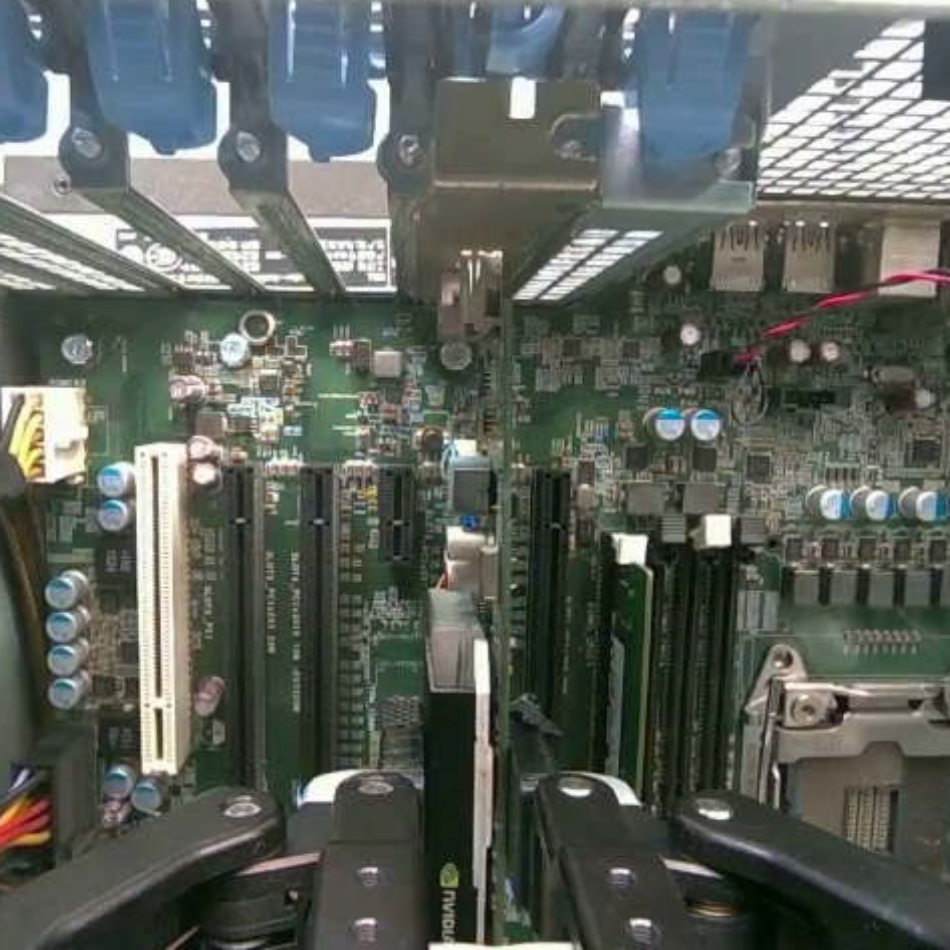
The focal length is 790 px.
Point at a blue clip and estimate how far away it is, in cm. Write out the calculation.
Position in the image: (324, 67)
Edges: (268, 81), (368, 81)
Size in the image = 368 - 268 = 100 px
Physical size ≈ 1.1 cm
Depth = focal length · physical size / size in the image = 790 · 1.1 / 100 = 8.7 cm
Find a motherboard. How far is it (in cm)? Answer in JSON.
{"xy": [388, 428], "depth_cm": 21.2}
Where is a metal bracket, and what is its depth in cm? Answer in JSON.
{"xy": [477, 147], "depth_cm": 9.9}
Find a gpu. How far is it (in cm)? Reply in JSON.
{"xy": [458, 750], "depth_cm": 13.2}
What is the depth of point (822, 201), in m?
0.173
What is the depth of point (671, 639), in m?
0.217
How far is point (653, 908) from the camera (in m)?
0.078
